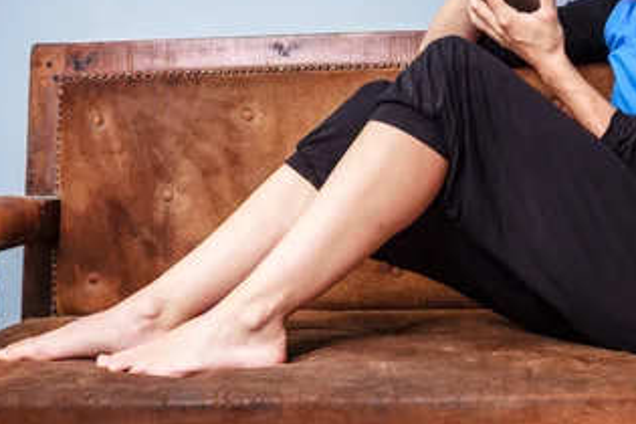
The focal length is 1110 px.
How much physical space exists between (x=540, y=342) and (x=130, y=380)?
663 mm

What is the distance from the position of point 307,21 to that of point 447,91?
90 centimetres

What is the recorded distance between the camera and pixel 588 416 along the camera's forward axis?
1.42 meters

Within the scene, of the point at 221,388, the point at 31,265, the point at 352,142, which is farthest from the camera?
the point at 31,265

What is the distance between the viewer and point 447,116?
5.23ft

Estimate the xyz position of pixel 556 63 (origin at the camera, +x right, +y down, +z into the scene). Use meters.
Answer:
(0.39, -0.24, 1.79)

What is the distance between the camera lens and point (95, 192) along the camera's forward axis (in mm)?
2290

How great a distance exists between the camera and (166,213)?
2273 mm

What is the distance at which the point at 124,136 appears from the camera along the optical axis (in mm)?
2305

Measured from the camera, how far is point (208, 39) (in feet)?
7.79

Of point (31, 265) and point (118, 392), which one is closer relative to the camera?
point (118, 392)

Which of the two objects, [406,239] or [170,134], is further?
[170,134]

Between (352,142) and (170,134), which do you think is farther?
(170,134)

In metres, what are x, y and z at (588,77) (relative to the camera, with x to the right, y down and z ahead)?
(0.54, -0.27, 2.21)

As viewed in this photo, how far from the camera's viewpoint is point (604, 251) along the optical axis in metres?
1.61

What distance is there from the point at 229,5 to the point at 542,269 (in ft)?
3.61

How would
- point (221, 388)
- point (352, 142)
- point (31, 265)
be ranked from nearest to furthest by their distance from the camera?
1. point (221, 388)
2. point (352, 142)
3. point (31, 265)

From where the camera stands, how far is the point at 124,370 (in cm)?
161

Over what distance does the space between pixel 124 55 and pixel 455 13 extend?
73 centimetres

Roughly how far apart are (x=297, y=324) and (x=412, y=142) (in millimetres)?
565

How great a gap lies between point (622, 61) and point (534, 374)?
74 centimetres

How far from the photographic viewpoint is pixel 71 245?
2.28m

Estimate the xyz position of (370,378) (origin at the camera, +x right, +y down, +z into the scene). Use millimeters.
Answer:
(72, 229, 1512)
